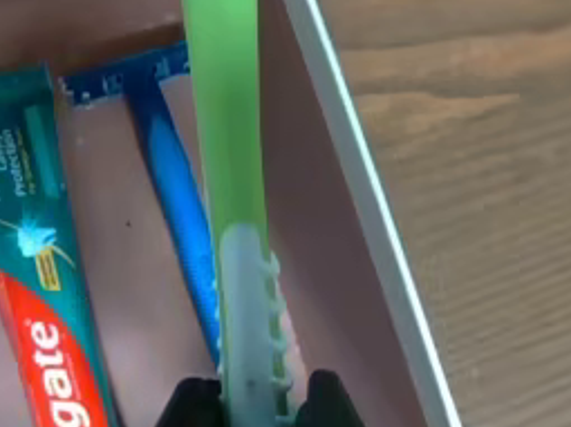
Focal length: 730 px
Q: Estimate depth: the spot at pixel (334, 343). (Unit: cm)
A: Somewhere near 21 centimeters.
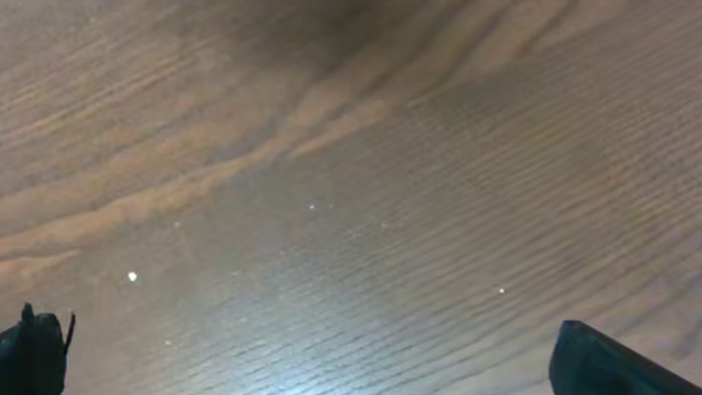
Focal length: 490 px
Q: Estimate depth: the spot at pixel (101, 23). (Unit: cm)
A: Somewhere near 29 centimeters.
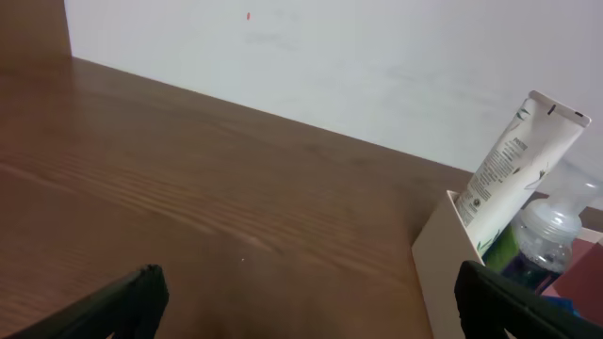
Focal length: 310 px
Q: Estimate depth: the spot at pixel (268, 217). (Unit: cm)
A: Somewhere near 36 centimeters.
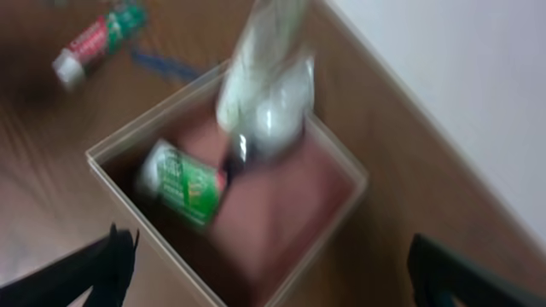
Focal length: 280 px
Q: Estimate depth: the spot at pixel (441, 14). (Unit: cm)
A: Somewhere near 39 centimeters.
